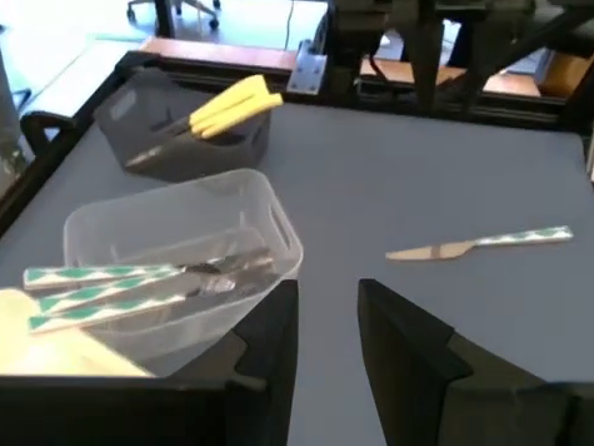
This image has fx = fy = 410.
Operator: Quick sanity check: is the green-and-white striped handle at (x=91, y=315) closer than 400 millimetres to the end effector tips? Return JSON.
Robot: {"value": true}
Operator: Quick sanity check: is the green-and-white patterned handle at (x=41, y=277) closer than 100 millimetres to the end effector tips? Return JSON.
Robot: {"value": false}
